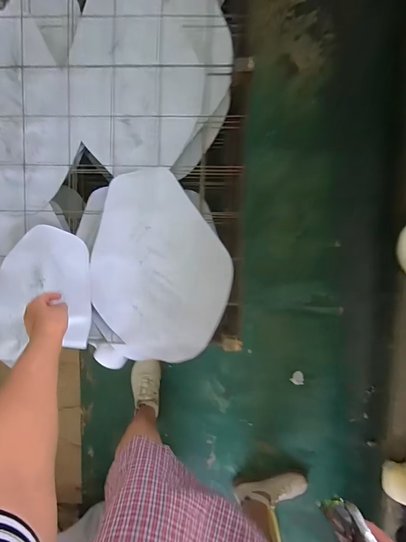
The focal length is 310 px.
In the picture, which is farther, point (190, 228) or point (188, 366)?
point (188, 366)

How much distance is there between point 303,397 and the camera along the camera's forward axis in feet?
3.381

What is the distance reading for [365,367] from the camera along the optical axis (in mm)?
1029

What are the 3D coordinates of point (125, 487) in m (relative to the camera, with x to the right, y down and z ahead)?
(-0.133, 0.374, 0.472)

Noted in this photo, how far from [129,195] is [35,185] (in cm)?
22.7

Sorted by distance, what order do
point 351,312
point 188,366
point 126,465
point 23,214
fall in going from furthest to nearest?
point 351,312, point 188,366, point 23,214, point 126,465

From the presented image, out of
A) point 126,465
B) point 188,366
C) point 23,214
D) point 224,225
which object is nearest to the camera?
point 126,465

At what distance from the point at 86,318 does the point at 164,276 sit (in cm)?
19.9

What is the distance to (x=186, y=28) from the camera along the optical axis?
0.738m

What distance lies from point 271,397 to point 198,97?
0.870 meters

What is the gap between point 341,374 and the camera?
3.424 feet

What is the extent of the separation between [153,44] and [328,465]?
1.264 metres

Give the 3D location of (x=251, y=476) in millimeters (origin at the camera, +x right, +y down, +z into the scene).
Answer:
(159, 691, 974)

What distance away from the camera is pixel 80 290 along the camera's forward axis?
2.176 ft

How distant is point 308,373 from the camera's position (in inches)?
40.72

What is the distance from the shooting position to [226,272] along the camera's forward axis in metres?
0.694

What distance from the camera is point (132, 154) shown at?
71.8cm

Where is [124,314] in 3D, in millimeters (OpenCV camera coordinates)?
(-183, 101, 682)

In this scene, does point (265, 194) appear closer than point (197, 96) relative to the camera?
No

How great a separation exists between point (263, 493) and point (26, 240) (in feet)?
3.261

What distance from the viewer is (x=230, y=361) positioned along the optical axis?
984 mm

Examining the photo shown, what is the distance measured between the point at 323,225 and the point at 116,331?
0.662 meters

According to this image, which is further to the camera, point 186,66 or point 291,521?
point 291,521
